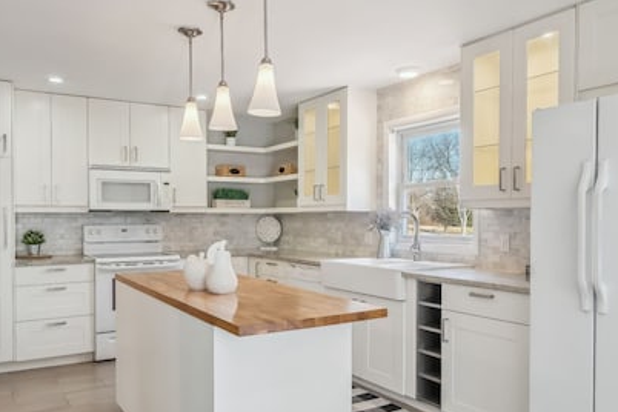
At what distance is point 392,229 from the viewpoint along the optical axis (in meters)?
4.32

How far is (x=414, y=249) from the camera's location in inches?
160

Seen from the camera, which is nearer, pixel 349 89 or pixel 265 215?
pixel 349 89

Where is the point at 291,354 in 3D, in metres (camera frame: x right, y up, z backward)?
(-0.07, -0.58, -2.11)

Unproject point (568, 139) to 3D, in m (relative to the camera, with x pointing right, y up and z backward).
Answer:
(1.14, 0.29, -2.41)

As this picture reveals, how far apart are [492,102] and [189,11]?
1.84 meters

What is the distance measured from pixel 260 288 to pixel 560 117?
1616 millimetres

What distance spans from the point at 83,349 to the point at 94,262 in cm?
75

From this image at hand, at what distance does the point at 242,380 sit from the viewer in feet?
6.55

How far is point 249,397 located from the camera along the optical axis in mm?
2010

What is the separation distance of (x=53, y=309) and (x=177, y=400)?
263cm

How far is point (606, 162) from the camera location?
2260mm

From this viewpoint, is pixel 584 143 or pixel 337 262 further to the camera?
pixel 337 262

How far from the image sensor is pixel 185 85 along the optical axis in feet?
14.9

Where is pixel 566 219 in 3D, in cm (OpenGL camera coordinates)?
(114, -6, -241)

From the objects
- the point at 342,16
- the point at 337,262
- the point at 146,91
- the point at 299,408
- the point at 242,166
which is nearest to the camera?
the point at 299,408

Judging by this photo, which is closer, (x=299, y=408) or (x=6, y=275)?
(x=299, y=408)

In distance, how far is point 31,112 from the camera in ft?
15.2

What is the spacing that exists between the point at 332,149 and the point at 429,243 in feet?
3.95

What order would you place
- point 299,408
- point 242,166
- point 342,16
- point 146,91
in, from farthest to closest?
1. point 242,166
2. point 146,91
3. point 342,16
4. point 299,408

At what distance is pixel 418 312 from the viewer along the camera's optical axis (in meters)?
3.41

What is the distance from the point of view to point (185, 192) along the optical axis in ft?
17.5

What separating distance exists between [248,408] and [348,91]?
307 cm
